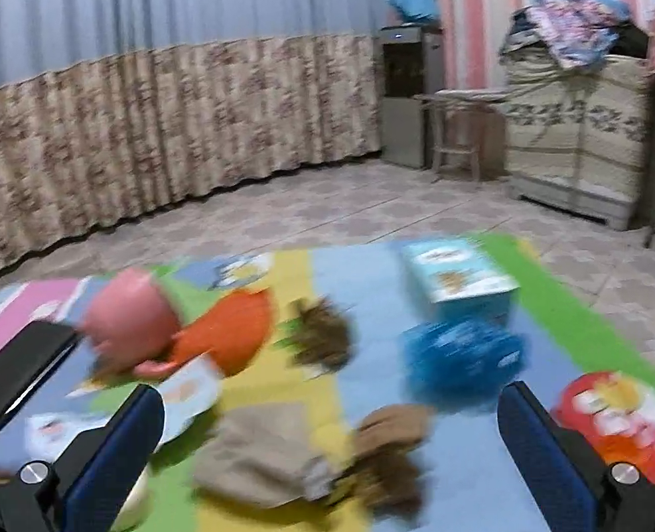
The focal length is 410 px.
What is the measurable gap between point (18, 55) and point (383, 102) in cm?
240.8

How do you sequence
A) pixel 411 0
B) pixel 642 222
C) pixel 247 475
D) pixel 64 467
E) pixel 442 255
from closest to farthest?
1. pixel 64 467
2. pixel 247 475
3. pixel 442 255
4. pixel 642 222
5. pixel 411 0

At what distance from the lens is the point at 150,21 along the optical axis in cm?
181.9

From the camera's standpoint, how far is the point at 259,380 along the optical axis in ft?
0.982

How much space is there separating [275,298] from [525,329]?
23.9cm

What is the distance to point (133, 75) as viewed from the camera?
1.861 meters

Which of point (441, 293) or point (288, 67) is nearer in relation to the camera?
point (441, 293)

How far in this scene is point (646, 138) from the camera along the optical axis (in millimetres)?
1461

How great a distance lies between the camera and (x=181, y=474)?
221mm

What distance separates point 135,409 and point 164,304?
0.240m

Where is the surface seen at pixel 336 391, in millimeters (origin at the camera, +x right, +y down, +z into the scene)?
(7, 90, 286)

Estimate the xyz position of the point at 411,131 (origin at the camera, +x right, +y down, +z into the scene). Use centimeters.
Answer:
(57.9, -93.9, 270.7)

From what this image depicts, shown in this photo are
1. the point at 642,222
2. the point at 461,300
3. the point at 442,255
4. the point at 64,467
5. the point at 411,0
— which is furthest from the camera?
the point at 411,0

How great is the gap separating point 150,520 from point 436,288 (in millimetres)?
265

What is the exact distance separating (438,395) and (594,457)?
21.5 cm

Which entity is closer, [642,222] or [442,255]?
[442,255]

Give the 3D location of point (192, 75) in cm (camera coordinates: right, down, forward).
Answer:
(-78.0, -110.9, 210.9)

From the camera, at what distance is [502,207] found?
201.5cm

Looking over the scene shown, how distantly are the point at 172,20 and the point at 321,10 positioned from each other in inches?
41.22

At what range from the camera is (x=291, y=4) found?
7.511 feet

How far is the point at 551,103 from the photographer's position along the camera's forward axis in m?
1.722

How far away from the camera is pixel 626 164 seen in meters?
1.532

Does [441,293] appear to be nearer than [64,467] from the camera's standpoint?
No
